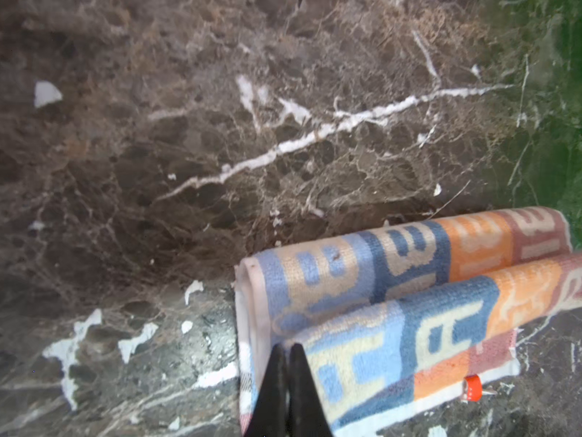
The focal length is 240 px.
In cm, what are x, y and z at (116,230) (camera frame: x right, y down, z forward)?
(-8.2, 0.5, 11.4)

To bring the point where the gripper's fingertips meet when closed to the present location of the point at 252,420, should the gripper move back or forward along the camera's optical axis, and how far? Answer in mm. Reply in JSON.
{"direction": "back", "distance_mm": 33}

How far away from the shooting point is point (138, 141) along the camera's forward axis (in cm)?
11.3

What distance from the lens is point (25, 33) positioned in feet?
0.313

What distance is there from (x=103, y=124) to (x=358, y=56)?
143 millimetres

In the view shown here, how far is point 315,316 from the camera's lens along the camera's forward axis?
12.2 cm

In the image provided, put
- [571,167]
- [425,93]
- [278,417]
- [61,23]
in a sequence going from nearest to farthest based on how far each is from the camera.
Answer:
[278,417], [61,23], [425,93], [571,167]

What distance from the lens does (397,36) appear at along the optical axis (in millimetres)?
160

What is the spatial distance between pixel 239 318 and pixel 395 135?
148 mm

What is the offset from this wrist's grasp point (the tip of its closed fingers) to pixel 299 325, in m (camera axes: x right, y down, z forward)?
(0.007, -0.003, 0.025)

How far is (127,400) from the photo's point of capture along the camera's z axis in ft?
0.401

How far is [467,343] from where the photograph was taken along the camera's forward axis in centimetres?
14.6

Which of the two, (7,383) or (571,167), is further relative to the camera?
(571,167)

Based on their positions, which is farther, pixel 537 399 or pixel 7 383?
pixel 537 399

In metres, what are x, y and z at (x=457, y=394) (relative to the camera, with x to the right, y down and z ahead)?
(0.140, 0.138, 0.209)

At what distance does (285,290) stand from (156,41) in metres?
0.123

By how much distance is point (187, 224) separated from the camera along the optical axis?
0.410ft

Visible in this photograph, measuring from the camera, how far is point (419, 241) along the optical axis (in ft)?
0.494

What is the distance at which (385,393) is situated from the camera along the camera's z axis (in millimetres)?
170

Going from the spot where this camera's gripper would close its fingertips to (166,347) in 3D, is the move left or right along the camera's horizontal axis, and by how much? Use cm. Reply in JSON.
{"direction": "left", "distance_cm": 6.2}

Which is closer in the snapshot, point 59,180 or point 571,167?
point 59,180

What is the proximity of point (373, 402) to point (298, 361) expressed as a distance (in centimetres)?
12.4

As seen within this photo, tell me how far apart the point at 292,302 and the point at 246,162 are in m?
0.072

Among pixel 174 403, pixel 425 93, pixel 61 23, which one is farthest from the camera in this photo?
pixel 425 93

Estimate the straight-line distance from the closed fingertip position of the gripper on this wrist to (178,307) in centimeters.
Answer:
6.5

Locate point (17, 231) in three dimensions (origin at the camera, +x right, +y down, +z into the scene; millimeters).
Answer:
(-115, 5, 100)

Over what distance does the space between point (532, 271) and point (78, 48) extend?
0.888ft
